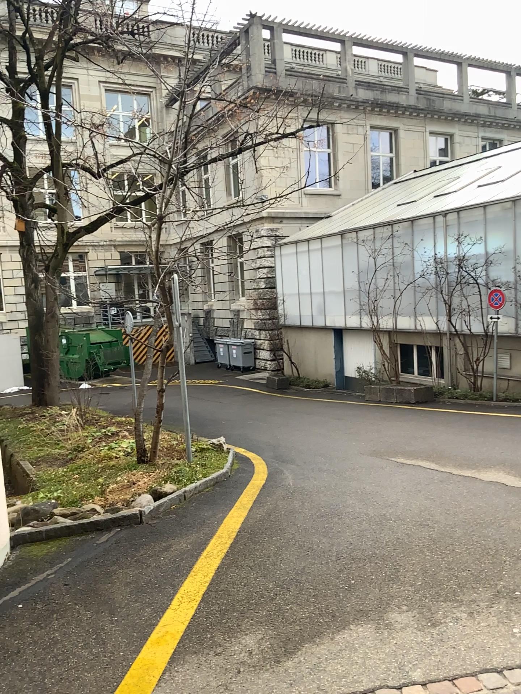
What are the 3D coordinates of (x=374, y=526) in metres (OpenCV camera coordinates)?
(0.84, 1.37, 4.23)

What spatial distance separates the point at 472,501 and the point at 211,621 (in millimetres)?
2671

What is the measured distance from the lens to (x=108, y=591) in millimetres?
3283

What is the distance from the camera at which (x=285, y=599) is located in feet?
10.2

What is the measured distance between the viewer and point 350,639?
2.68 metres

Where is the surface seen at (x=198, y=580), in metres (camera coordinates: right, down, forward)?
(-0.35, 1.40, 3.35)

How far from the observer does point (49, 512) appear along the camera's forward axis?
4520mm

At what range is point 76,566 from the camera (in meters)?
3.64

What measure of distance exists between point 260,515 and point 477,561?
1734 millimetres

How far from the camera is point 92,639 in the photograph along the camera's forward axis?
2.78 meters

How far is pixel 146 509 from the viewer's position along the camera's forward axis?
4.69 metres

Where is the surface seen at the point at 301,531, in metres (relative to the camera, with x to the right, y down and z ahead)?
(0.30, 1.40, 4.20)

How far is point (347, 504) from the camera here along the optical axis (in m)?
4.78

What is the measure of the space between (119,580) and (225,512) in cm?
132

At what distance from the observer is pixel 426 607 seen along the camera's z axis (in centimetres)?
296
